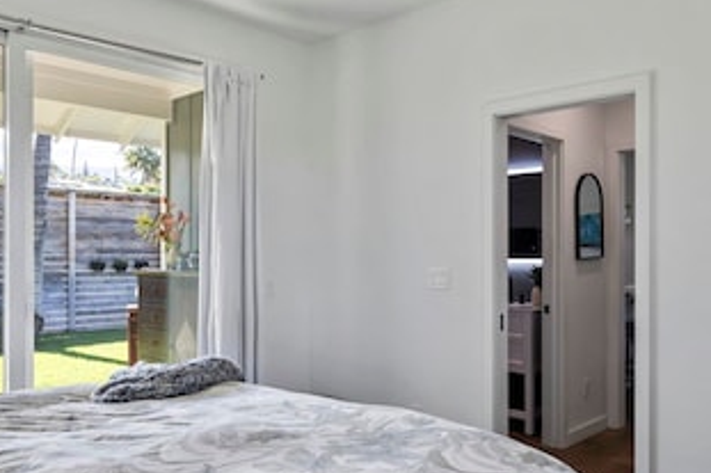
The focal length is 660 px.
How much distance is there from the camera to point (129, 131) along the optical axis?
3834 mm

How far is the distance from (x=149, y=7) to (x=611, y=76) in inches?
95.2

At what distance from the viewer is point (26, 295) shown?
10.6ft

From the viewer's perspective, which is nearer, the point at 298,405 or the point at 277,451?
the point at 277,451

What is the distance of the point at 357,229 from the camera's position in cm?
432

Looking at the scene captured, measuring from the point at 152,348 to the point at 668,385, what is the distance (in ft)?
8.96

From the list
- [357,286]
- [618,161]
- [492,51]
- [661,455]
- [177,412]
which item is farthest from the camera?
[618,161]

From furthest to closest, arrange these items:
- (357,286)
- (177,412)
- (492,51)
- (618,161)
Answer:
(618,161) > (357,286) > (492,51) > (177,412)

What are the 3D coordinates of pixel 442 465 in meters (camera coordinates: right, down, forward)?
(0.20, 0.51, 1.43)

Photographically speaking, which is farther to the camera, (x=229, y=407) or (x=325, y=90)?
(x=325, y=90)

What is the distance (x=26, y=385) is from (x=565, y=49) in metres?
3.08

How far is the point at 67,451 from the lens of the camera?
62.5 inches

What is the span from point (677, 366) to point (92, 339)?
290 cm

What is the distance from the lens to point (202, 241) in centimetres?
383

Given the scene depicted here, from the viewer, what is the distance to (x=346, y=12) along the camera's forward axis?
4081 millimetres

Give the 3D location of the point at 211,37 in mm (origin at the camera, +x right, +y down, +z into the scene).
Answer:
(-821, -1126, 3999)

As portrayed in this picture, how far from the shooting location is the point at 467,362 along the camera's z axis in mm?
3691

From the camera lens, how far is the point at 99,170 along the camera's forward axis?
3.64m

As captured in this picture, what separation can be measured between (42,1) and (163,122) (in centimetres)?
86

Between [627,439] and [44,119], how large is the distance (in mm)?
4118

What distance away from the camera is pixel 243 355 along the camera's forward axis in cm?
382

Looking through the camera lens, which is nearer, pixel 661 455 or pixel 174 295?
pixel 661 455

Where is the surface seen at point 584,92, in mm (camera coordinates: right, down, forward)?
(1111, -684, 3238)
